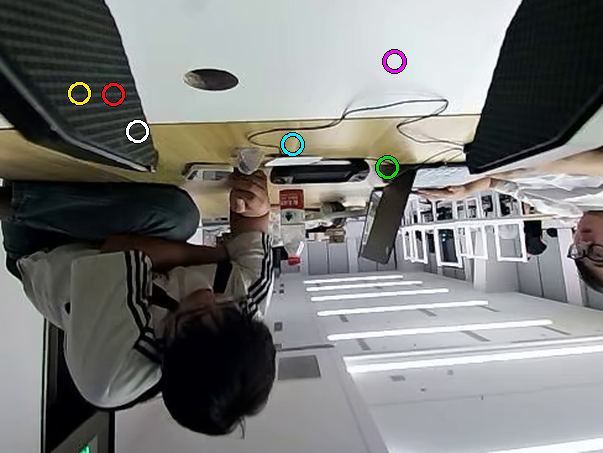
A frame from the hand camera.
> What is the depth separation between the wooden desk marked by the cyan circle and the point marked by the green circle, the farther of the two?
24.4 cm
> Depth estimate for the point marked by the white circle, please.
8.4 cm
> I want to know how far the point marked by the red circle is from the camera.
7.4 cm
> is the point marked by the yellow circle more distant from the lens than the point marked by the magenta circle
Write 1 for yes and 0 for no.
0
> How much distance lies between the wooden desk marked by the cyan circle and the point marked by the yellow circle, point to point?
54.5 cm
